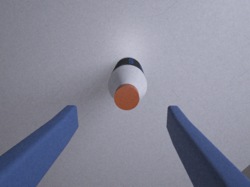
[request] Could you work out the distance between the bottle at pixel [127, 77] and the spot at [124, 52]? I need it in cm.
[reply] 15.4 cm
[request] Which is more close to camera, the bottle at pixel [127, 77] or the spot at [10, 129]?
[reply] the bottle at pixel [127, 77]
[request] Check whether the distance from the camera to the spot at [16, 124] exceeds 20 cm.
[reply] yes
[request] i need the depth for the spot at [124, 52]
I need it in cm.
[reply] 38.0 cm
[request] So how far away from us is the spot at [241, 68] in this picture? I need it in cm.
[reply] 38.2 cm
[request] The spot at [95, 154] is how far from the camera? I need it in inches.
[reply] 18.0 in
